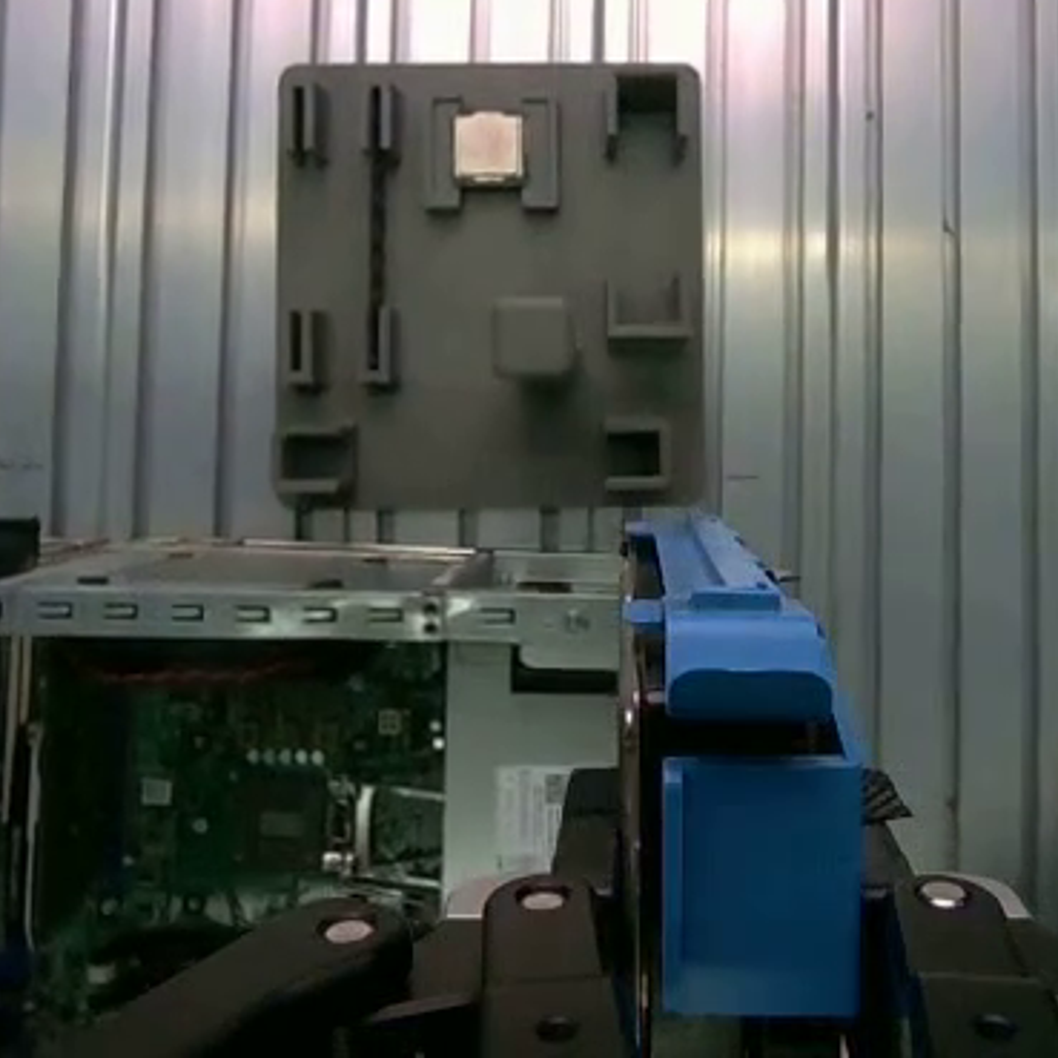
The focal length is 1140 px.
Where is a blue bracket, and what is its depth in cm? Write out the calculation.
Position in the image: (758, 830)
Opposite edges: (664, 775), (861, 757)
Apparent span = sqrt((861 - 664)^2 + (775 - 757)^2) = 198 px
Real span ≈ 2.1 cm
Distance from the camera = focal length * real span / apparent span = 1140 * 2.1 / 198 = 12.1 cm
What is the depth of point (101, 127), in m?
0.561
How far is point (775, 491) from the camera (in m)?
0.563
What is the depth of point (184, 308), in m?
0.558
